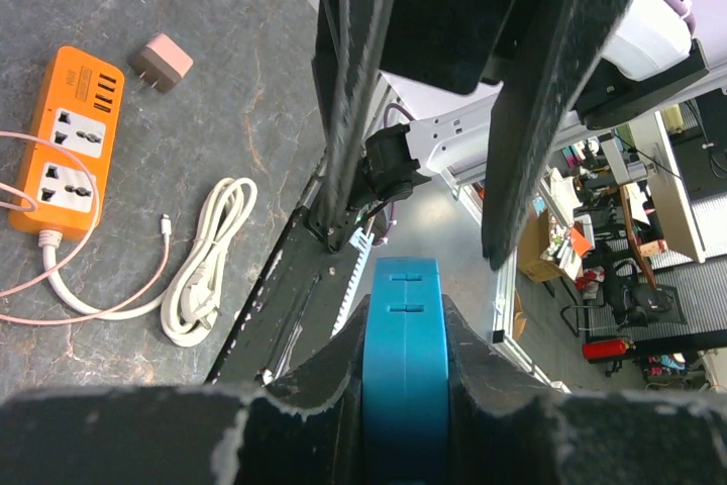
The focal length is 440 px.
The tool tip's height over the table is 13.0 in.
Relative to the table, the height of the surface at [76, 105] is 1.3 in.
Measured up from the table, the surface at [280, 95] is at 0.0 in.
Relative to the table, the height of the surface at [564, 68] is 15.8 in.
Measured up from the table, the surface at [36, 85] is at 0.0 in.
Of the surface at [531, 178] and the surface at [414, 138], the surface at [531, 178] is higher.
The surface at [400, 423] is 14.3 in above the table.
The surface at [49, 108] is 1.3 in above the table.
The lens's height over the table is 16.5 in.
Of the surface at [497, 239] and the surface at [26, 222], the surface at [26, 222] is lower.
